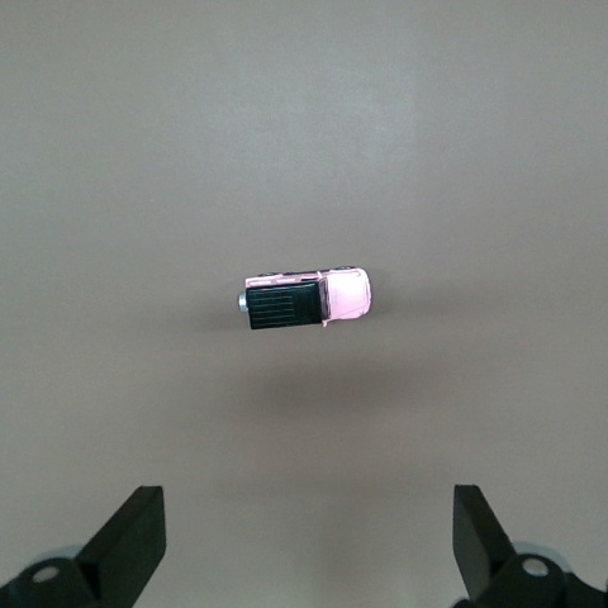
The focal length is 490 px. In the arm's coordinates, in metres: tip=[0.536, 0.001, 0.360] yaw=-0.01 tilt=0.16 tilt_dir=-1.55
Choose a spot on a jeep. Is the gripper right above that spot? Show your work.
Jeep: at (308, 298)
Going straight down, the gripper lands at: (328, 292)
Offset right in the picture: about -0.019 m
Offset up in the picture: about -0.004 m
Picture right, in the arm's axes = (cos(yaw), sin(yaw)) = (cos(-0.01), sin(-0.01)) = (1.000, -0.010)
Picture up, in the arm's axes = (-sin(yaw), cos(yaw)) = (0.010, 1.000)
Move = offset right * picture right + offset up * picture up = -0.019 * (1.000, -0.010) + (-0.004) * (0.010, 1.000) = (-0.019, -0.004) m
Goal = tip + move = (0.536, 0.001) + (-0.019, -0.004) = (0.517, -0.003) m
Distance to move = sqrt((-0.019)^2 + (-0.004)^2) = 0.019 m
Lined up (within 0.02 m)? 0.019 < 0.02, so yes
